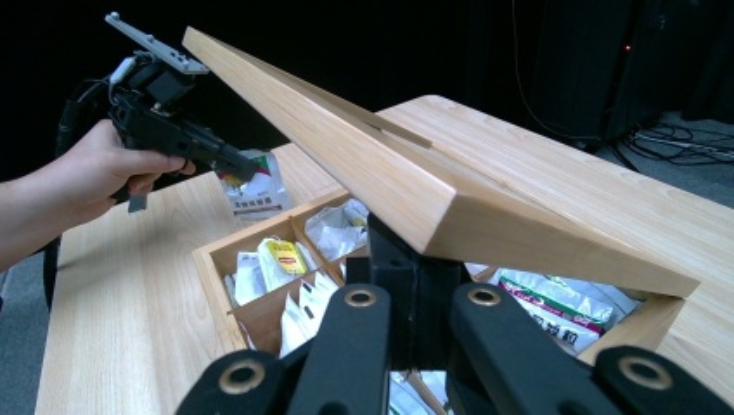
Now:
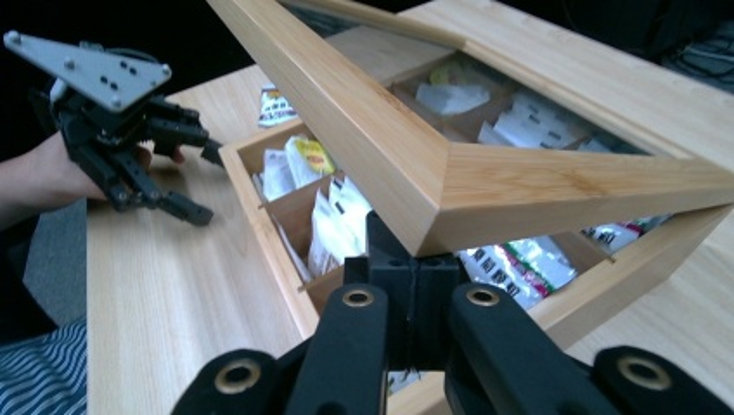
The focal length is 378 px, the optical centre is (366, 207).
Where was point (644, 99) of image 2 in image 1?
[598, 190]
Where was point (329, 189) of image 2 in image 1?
[299, 293]
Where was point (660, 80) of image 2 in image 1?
[610, 172]
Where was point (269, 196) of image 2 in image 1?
[239, 299]
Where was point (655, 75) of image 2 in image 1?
[604, 168]
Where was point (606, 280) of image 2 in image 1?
hidden
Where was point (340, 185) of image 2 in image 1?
[309, 289]
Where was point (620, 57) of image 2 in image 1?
[573, 152]
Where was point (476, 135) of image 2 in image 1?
hidden
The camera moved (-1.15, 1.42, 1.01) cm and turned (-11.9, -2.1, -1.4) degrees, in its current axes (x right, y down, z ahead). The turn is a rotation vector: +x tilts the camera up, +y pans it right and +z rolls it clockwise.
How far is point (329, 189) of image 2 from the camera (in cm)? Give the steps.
In image 1: (299, 293)
Lens distortion: small
Corrected for the turn = (299, 293) rotated by (11.9, 2.1, 1.4) degrees = (314, 211)
Shift in y = 211 - 189 = 22 px
Pixels from centre = 211 - 207 = 4 px
Depth = (focal length * move down - pixels from centre * move ahead) / shift = (378 * 1.42 - 4 * 1.01) / 22 = (536.76 - 4.04) / 22 = 532.72 / 22 = 24.2 cm
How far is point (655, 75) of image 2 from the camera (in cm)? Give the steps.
In image 1: (604, 168)
Lens distortion: small
Corrected for the turn = (604, 168) rotated by (11.9, 2.1, 1.4) degrees = (637, 90)
Shift in x = 637 - 655 = -18 px
Pixels from centre = 637 - 366 = 271 px
Depth = (focal length * move right - pixels from centre * move ahead) / shift = (378 * (-1.15) - 271 * 1.01) / (-18) = (-434.7 - 273.71) / (-18) = -708.41 / (-18) = 39.4 cm
